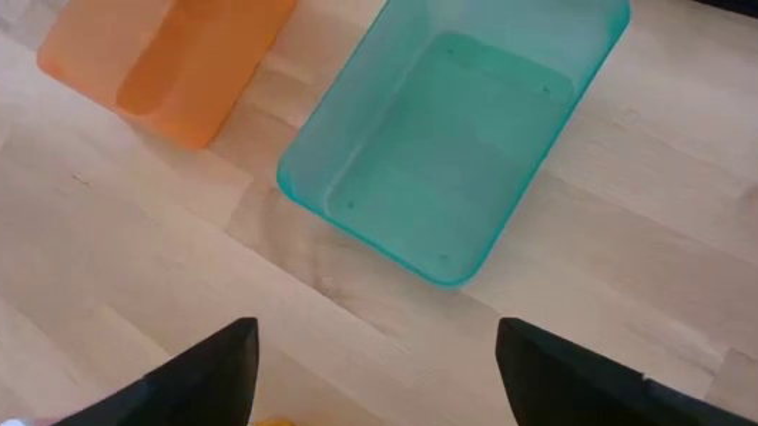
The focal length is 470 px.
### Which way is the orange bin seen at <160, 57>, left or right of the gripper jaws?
Left, that's it.

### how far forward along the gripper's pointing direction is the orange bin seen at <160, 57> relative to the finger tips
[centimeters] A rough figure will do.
Something like 28 centimeters.

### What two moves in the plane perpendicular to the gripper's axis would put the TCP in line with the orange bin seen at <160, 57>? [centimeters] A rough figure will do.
Shift 15 centimeters to the left and 7 centimeters up.

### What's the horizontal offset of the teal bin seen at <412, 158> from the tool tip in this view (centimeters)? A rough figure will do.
Should be 4 centimeters to the right.

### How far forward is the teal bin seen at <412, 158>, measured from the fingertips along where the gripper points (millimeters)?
230 millimeters from the fingertips.

